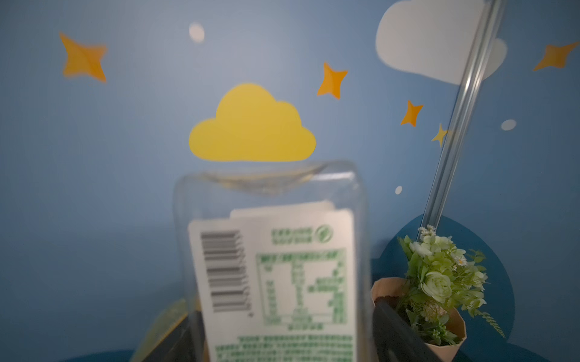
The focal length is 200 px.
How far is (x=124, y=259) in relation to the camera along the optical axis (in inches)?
14.31

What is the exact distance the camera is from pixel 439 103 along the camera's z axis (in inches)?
21.02

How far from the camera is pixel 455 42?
498 millimetres

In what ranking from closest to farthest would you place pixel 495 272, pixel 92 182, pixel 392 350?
pixel 392 350 < pixel 92 182 < pixel 495 272

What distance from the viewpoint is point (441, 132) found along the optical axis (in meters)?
0.567

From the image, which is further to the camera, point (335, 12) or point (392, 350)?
point (335, 12)

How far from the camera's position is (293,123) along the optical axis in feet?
1.359

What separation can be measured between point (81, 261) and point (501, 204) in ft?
2.952

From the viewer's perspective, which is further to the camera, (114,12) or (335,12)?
(335,12)

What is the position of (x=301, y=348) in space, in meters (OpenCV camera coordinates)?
(0.005, 0.048, 0.070)

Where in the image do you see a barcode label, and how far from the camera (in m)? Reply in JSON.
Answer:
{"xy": [272, 266], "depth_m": 0.067}

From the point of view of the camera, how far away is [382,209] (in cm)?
58.5

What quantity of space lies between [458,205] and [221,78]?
688 millimetres

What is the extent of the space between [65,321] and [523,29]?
1.088 meters

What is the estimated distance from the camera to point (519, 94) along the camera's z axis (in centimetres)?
46.8

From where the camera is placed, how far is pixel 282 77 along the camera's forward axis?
1.237 ft

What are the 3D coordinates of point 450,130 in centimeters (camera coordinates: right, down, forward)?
(46.3, -17.9, 57.1)

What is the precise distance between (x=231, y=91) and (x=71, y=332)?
50.4cm
